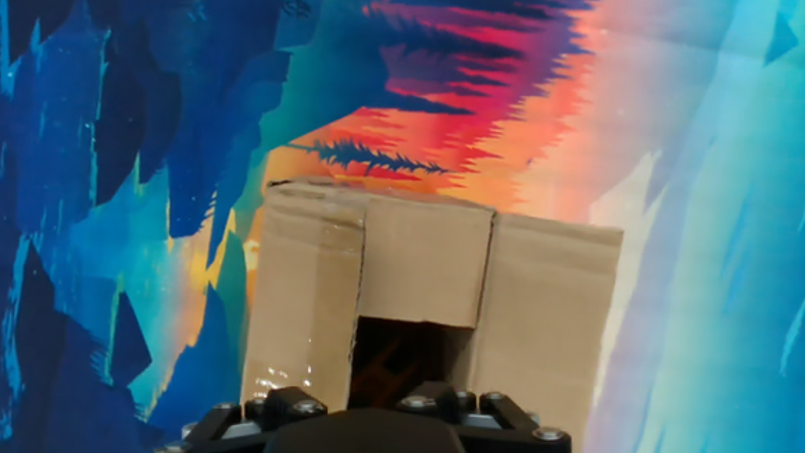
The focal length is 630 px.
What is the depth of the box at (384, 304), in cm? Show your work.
True size ≈ 15.7 cm
Endpoints: (257, 285), (600, 337)
Size in pixels = √((600 − 257)² + (337 − 285)²) = 347 px
Distance from the camera = focal length × true size ÷ size in pixels = 630 × 15.7 ÷ 347 = 28.5 cm
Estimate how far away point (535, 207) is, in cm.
43.5
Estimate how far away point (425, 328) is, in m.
0.419
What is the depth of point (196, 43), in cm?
41.4
